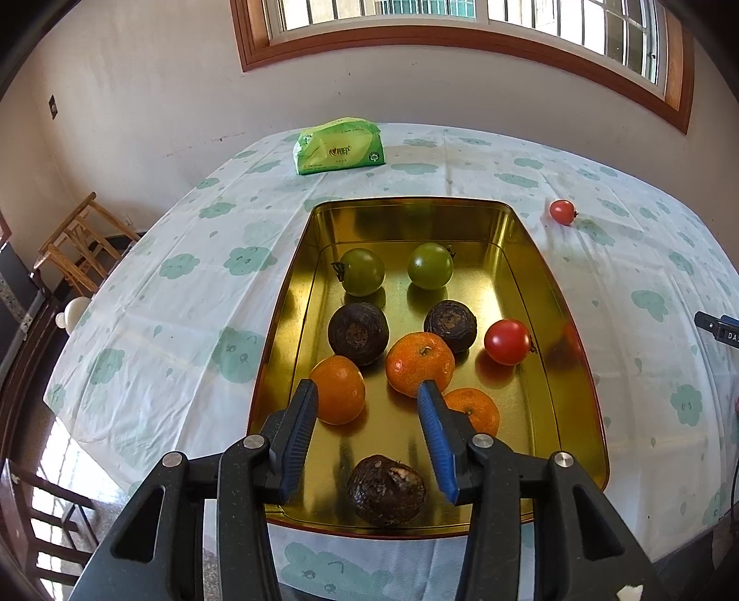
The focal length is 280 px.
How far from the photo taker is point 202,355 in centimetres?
20.4

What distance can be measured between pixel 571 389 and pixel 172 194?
5.390 feet

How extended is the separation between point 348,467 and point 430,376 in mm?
71

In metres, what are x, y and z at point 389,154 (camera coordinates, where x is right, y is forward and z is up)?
(0.036, 0.424, 0.269)

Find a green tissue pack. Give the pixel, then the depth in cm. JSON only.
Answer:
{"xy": [339, 145], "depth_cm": 36.8}

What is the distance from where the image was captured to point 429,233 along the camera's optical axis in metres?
0.254

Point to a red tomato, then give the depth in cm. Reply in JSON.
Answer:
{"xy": [506, 342], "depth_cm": 16.5}

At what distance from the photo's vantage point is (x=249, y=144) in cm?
86.8

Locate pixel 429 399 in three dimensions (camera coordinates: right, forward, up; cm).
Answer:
(2.3, 10.2, -3.2)

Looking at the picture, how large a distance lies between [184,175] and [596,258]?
4.902ft

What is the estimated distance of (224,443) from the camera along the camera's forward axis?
159mm

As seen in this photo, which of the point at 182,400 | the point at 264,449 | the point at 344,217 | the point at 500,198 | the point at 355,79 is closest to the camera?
the point at 264,449

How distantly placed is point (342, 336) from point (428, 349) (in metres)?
0.055

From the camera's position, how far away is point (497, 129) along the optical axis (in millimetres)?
648

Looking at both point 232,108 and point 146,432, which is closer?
point 146,432

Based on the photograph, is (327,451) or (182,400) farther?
(182,400)

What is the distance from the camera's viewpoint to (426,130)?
511 millimetres

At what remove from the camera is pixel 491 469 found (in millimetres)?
63

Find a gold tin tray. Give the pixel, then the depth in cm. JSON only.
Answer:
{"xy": [573, 361], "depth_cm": 13.3}

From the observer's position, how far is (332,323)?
18.2 cm
